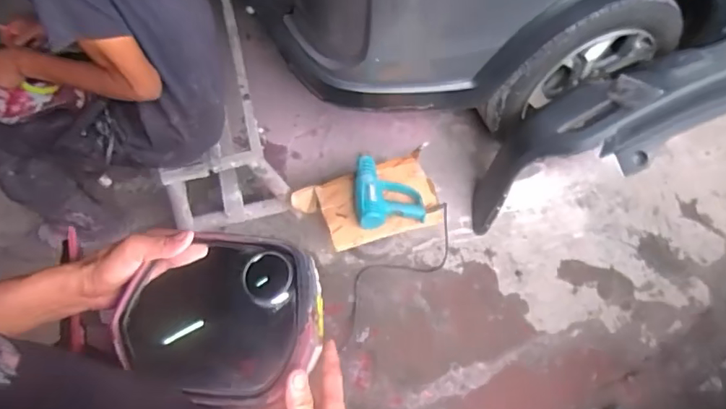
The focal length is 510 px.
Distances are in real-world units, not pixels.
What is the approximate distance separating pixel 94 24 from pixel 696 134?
6.187 feet

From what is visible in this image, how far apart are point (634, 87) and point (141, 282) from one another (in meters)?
1.235

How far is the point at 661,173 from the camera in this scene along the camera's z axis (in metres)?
1.679

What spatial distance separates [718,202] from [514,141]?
823 mm

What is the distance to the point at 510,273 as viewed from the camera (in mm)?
1549

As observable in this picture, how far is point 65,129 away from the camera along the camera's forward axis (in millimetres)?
1198

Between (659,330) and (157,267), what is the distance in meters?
1.438

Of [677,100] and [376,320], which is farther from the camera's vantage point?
[376,320]

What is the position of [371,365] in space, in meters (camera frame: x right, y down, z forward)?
(0.026, 0.446, 1.422)

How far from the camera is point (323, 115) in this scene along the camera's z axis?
6.233 ft

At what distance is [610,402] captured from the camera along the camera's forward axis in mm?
1373

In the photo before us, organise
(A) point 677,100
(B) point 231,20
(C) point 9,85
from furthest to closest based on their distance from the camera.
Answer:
(B) point 231,20
(A) point 677,100
(C) point 9,85

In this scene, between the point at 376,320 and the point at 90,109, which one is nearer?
the point at 90,109

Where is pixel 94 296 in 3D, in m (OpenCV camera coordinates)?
(-0.281, 0.096, 0.549)

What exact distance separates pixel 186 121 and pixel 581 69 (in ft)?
3.489

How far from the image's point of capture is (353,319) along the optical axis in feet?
4.963

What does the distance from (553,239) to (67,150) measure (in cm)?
137.2

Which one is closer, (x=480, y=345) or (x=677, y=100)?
(x=677, y=100)

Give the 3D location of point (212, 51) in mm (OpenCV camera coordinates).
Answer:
(-331, -337, 1134)

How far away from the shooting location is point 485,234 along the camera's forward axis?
1589mm

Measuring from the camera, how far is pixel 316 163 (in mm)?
1729

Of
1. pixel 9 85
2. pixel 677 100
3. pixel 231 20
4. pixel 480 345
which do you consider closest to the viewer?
pixel 9 85

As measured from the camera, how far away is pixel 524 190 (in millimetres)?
1684
